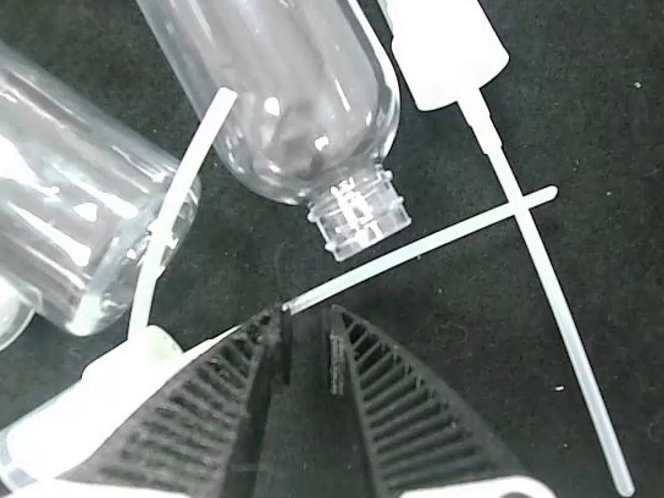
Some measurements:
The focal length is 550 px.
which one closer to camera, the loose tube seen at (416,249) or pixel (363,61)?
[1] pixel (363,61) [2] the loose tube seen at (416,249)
[1] pixel (363,61)
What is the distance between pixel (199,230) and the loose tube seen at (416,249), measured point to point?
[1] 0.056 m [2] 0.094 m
[1] 0.056 m
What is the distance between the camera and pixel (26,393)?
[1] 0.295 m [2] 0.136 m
[2] 0.136 m
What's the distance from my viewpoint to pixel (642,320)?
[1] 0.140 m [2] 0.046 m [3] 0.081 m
[1] 0.140 m
